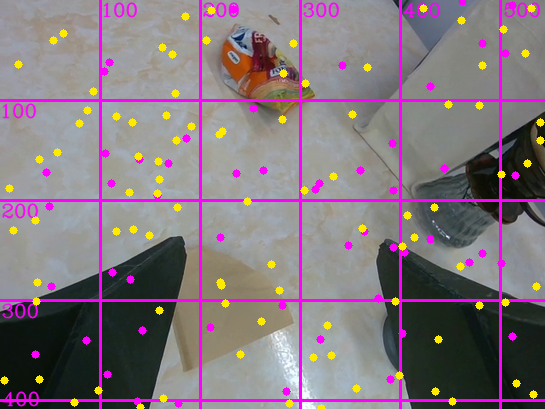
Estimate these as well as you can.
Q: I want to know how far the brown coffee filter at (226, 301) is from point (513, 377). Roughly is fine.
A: I get 0.29 m.
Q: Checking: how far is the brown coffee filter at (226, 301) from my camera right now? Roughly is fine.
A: Somewhere near 0.33 m.
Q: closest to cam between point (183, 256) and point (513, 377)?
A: Point (513, 377), I think.
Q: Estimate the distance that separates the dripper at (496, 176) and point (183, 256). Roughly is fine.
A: Roughly 0.39 m.
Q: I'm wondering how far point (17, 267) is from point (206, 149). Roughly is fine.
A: ~0.23 m
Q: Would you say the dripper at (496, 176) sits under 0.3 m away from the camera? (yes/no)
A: No
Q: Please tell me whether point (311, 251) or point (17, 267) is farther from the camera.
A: I'd go with point (311, 251).
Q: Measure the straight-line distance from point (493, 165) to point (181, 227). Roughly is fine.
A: 0.38 m
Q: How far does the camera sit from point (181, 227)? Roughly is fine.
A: Maybe 0.36 m.
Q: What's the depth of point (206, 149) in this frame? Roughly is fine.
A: Close to 0.42 m.
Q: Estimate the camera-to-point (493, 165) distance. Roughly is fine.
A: I'd estimate 0.41 m.
